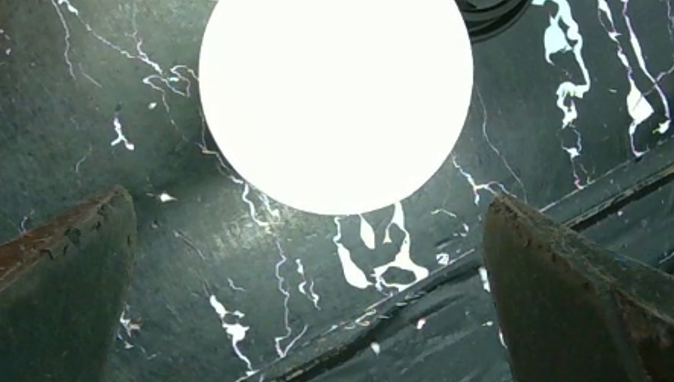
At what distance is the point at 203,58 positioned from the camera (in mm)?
192

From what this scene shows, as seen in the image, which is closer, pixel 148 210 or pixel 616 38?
pixel 148 210

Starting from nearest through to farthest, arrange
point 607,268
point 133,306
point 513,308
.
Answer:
point 607,268 < point 513,308 < point 133,306

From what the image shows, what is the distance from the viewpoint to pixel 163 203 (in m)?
0.306

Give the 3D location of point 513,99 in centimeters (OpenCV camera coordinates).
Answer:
(9.1, -4.7, 33.9)

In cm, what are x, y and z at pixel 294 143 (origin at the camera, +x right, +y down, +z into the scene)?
(-1.3, -1.5, 20.2)

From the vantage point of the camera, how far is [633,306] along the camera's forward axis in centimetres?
8.6

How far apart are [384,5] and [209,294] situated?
6.88 inches

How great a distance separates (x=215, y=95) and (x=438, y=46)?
0.073 metres

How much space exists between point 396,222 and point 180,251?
0.350 feet

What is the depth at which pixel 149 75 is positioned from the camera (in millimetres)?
294

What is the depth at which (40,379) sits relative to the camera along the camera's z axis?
0.337 feet

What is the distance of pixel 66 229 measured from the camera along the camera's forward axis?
0.116 m

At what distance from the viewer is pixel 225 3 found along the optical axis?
19.1 centimetres

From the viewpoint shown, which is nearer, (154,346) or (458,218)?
(154,346)

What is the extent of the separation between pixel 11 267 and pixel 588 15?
1.050 feet

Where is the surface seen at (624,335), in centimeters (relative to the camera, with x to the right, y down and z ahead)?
(3.7, 1.8, 8.7)

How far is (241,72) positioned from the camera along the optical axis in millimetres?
195

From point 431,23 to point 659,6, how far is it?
0.682ft

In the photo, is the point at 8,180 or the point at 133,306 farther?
the point at 133,306

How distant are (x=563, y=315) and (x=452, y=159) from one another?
23.3 centimetres

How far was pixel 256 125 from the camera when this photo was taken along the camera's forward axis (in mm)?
198

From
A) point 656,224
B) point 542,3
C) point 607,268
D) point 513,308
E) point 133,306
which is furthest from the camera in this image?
point 656,224
